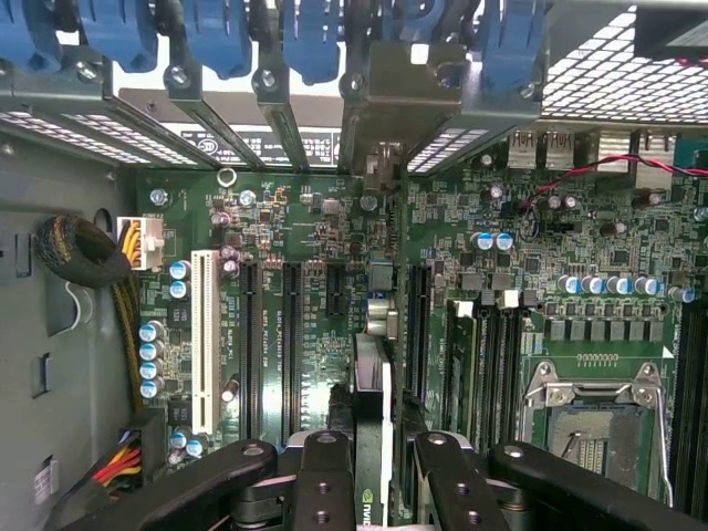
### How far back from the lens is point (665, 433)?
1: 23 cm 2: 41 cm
1: 23 cm

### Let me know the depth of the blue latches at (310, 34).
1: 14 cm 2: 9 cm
2: 9 cm

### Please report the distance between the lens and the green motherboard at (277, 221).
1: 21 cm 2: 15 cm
1: 21 cm

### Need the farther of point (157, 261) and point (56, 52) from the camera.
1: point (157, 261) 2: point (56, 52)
1: point (157, 261)

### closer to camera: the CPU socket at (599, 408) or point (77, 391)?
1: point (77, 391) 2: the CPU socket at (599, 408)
1: point (77, 391)

